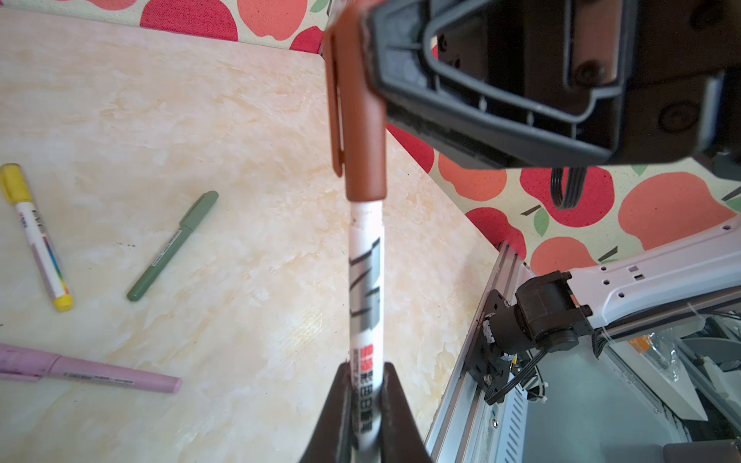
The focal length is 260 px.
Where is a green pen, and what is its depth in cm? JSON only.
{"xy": [197, 213], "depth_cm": 29.6}
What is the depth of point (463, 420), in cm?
33.5
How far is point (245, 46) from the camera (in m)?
0.564
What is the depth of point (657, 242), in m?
0.523
